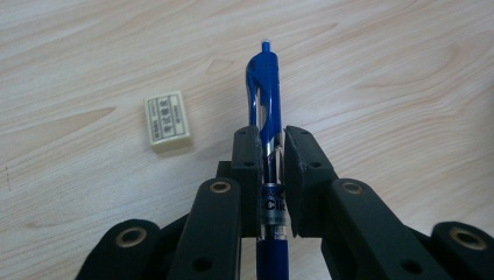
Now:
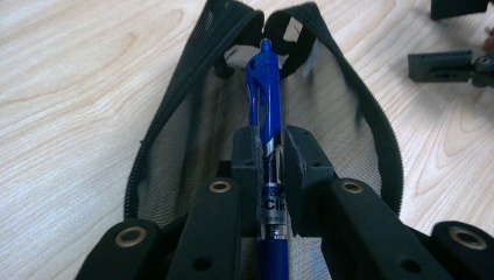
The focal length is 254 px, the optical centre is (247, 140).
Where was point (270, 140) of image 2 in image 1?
moved
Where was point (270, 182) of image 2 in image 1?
moved
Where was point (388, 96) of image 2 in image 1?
out of view
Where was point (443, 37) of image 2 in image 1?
out of view
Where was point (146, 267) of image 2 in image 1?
on the gripper
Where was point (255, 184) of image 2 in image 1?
on the gripper
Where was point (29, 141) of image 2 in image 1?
[392, 122]
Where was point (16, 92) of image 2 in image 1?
[371, 78]
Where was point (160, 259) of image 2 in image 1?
on the gripper
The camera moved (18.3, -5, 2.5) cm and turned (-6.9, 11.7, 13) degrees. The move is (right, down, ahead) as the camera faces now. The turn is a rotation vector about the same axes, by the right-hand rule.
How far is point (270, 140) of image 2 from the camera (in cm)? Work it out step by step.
Match in image 1: it moved, so can't triangulate
Estimated depth ≈ 11.3 cm
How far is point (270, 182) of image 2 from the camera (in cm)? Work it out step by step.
Match in image 1: it moved, so can't triangulate
Estimated depth ≈ 10.1 cm
